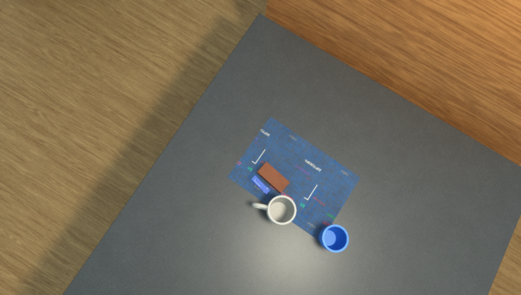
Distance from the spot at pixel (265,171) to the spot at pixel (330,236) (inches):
10.1 inches
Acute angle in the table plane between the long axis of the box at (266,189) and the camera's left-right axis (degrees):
44 degrees
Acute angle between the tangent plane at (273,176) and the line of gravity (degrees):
90 degrees
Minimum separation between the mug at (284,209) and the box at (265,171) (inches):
0.6 inches
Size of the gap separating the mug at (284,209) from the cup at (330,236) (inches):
3.4 inches
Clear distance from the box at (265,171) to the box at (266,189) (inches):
0.4 inches
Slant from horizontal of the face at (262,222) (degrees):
0 degrees
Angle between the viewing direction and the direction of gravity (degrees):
13 degrees
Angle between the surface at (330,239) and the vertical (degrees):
90 degrees
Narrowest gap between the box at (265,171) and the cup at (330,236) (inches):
5.9 inches
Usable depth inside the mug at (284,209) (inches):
3.4 inches
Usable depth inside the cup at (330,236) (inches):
2.9 inches
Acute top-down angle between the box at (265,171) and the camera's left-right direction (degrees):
41 degrees
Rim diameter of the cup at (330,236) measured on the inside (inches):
2.4 inches
